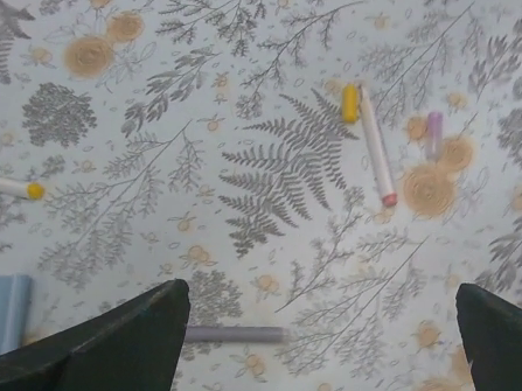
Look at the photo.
Would someone who claims the yellow cap at (x=35, y=191) lies left of the image centre be mistaken?
Answer:
No
Which direction, right or left, would a camera pan that heads away from the yellow cap at (x=35, y=191)?
Answer:
Right
